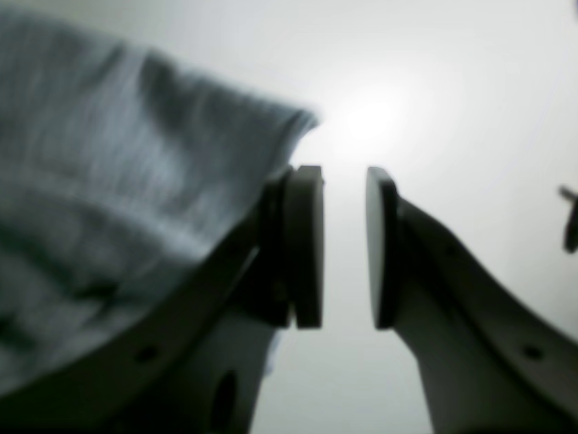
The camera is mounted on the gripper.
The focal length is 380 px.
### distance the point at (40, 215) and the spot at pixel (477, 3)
44.7 centimeters

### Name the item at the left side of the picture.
A piece of cloth

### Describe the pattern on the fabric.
It is dark greyish with blurry, pale streaks and patches.

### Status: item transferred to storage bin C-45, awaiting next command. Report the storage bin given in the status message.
C-45

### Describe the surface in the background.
It is a plain, pale, whitish surface.

